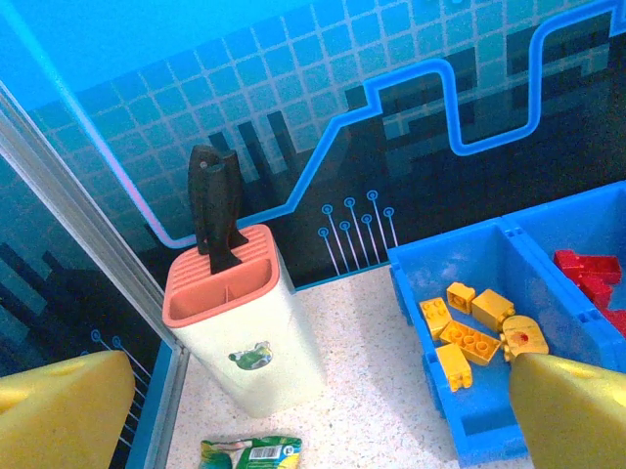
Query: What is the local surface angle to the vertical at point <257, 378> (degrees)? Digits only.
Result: 2
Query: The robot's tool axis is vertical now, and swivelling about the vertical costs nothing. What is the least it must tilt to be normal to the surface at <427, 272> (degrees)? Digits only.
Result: 89
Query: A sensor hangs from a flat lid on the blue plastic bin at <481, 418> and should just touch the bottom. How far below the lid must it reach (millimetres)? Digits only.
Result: 109
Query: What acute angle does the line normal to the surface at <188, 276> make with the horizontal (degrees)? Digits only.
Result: 88
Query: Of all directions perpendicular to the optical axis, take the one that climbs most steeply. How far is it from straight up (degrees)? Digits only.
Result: 34
